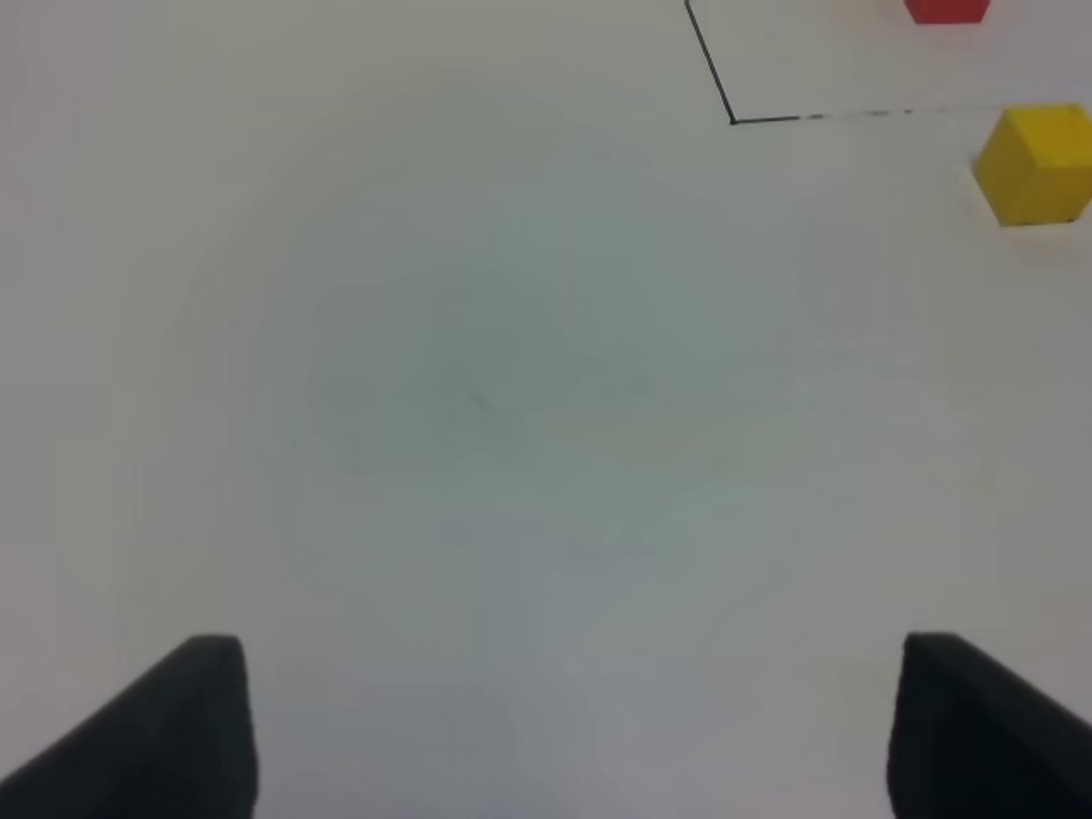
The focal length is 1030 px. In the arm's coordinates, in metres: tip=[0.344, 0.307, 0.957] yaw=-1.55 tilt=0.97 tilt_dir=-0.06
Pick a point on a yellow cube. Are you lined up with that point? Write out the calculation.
Yellow cube: at (1033, 169)
Spot straight below the gripper: below the image
Offset right in the image ≈ 0.235 m
Offset up in the image ≈ 0.298 m
Image right, in the arm's axes = (cos(yaw), sin(yaw)) = (cos(-1.55), sin(-1.55)) = (0.021, -1.000)
Image up, in the arm's axes = (-sin(yaw), cos(yaw)) = (1.000, 0.021)
Move = offset right × image right + offset up × image up = 0.235 × (0.021, -1.000) + 0.298 × (1.000, 0.021) = (0.303, -0.229) m
Target = tip + move = (0.344, 0.307) + (0.303, -0.229) = (0.647, 0.078) m
Length of the move = √(0.303² + (-0.229)²) = 0.380 m
Lined up (within 0.02 m)? 0.380 ≥ 0.02, so no
